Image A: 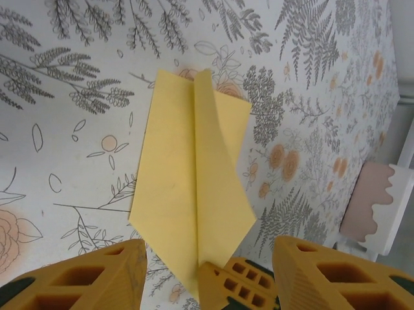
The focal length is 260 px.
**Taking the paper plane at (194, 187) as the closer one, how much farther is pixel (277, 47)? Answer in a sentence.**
Seen from the camera, pixel (277, 47) lies further off than the paper plane at (194, 187) by about 1.2 inches.

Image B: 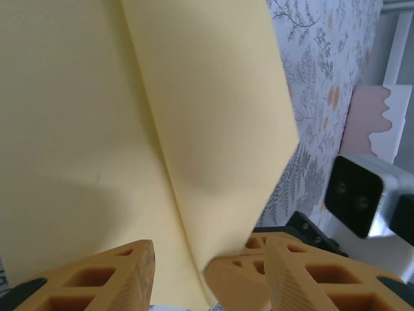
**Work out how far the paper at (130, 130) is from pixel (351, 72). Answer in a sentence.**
Measured in 3D, the distance from the paper at (130, 130) to pixel (351, 72) is 18.3 inches.

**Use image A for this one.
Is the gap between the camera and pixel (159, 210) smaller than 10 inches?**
yes

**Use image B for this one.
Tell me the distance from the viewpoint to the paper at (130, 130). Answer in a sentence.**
The paper at (130, 130) has a depth from the camera of 3.9 inches.

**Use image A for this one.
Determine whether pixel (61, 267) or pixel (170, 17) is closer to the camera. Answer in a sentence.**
When pixel (61, 267) and pixel (170, 17) are compared by distance to the camera, the closer is pixel (61, 267).

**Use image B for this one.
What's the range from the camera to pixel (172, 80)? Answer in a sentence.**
Seen from the camera, pixel (172, 80) lies at a depth of 3.8 inches.

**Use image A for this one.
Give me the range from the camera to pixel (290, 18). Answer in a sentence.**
Pixel (290, 18) has a depth from the camera of 9.2 inches.

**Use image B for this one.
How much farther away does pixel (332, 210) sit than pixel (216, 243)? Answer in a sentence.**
Along the optical axis, pixel (332, 210) is offset behind pixel (216, 243) by 1.3 inches.

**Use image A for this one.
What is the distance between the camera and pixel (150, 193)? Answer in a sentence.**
The depth at pixel (150, 193) is 6.8 inches.

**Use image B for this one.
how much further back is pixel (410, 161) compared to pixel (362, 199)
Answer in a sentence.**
Seen from the camera, pixel (410, 161) lies further off than pixel (362, 199) by about 16.7 inches.

